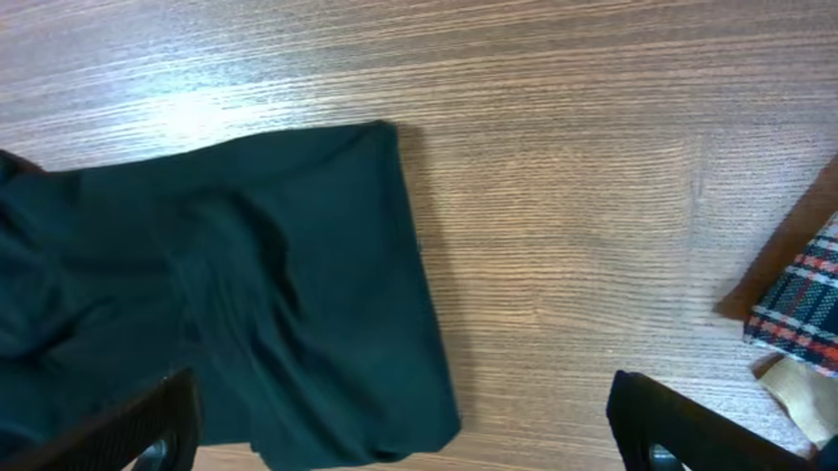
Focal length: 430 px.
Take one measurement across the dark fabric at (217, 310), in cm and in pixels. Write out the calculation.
True size ≈ 19.5 cm
Edges: (203, 149), (229, 441)
Size in the image = √((229 − 203)² + (441 − 149)²) = 293 px
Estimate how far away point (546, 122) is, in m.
0.22
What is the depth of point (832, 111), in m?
0.19
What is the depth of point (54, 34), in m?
0.27
